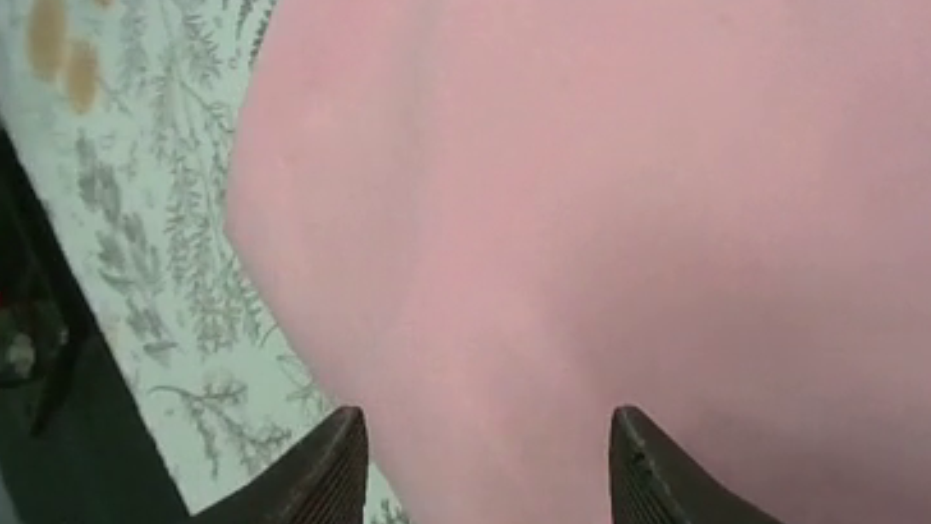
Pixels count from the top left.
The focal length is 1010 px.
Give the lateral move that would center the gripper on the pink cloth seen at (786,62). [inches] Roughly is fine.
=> Right: 2 inches.
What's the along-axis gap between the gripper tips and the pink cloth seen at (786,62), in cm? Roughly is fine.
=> 5 centimeters.
